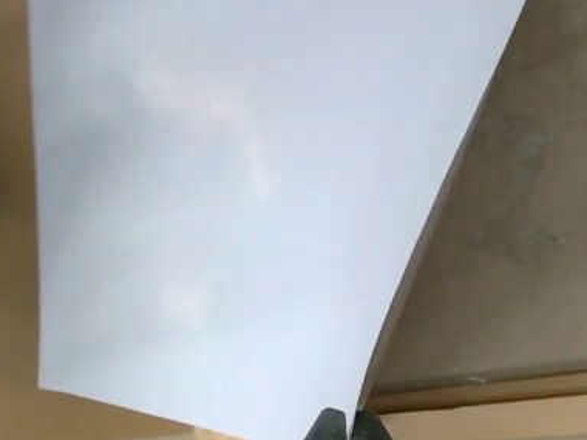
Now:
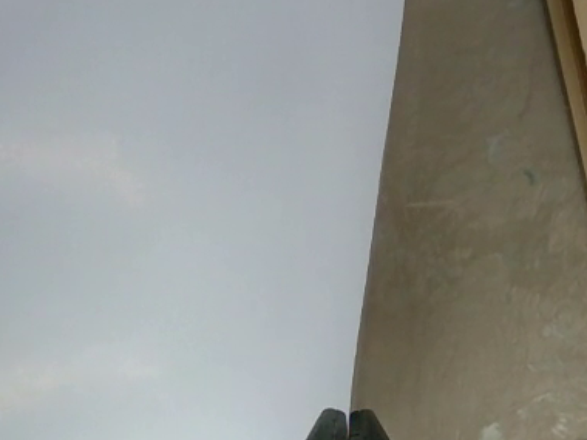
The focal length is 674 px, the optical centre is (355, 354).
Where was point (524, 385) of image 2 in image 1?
out of view
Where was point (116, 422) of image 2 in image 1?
[393, 244]
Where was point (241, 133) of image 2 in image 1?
out of view
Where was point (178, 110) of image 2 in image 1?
out of view
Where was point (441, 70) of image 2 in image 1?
out of view
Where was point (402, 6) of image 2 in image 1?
out of view
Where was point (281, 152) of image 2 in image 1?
out of view
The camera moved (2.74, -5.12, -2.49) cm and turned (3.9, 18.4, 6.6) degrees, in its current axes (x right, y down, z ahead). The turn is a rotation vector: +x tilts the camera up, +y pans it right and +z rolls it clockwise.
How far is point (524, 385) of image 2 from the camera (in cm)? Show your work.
Same point in image 1: out of view, so can't triangulate
Depth ≈ 27.4 cm
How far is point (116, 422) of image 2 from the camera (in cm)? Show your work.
Same point in image 1: (393, 244)
Lens distortion: small
Corrected for the turn = (393, 244) rotated by (-3.9, -18.4, -6.6) degrees = (162, 297)
Shift in y = 297 - 422 = -125 px
Pixels from centre = 297 - 354 = -57 px
Depth = (focal length · move down - pixels from centre · move ahead) / shift = (674 · (-5.12) - (-57) · (-2.49)) / (-125) = (-3450.88 - 141.93) / (-125) = -3592.81 / (-125) = 28.7 cm
